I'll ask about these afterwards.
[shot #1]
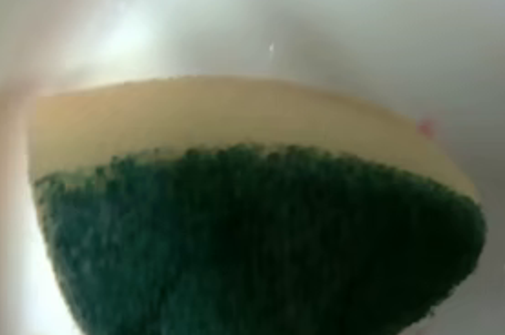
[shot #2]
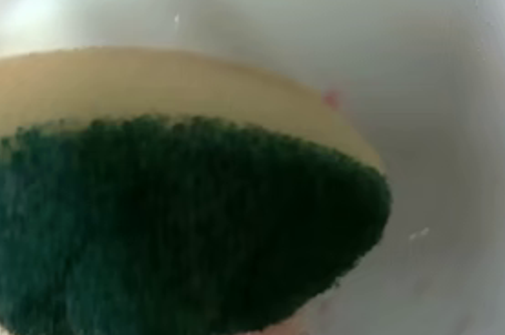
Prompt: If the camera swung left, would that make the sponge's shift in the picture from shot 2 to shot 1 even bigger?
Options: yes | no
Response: yes

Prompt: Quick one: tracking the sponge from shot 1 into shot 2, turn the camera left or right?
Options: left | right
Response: left

